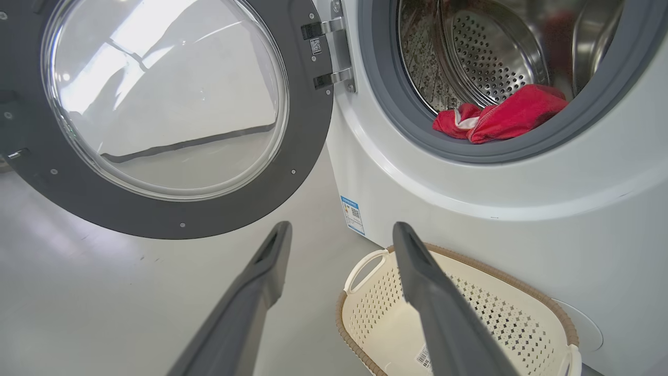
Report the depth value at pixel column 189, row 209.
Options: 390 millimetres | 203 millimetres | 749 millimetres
390 millimetres
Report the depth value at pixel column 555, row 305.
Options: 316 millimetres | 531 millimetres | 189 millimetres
316 millimetres
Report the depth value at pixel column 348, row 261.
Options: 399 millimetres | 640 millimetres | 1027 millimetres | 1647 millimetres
640 millimetres
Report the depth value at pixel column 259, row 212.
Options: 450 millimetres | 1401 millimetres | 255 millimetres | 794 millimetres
450 millimetres
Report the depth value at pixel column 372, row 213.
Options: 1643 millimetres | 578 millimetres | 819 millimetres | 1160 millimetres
578 millimetres
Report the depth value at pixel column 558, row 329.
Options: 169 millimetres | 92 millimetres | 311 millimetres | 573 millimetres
311 millimetres
